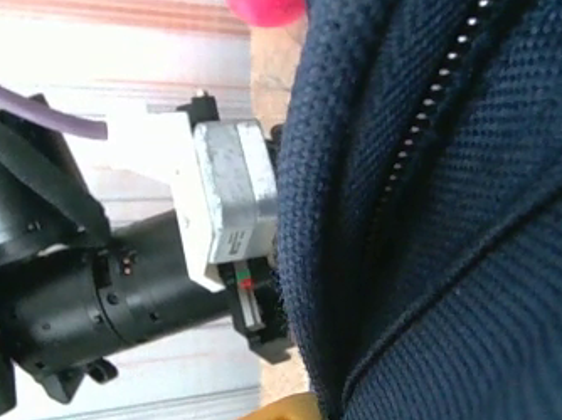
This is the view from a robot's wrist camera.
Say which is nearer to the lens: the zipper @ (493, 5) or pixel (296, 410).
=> the zipper @ (493, 5)
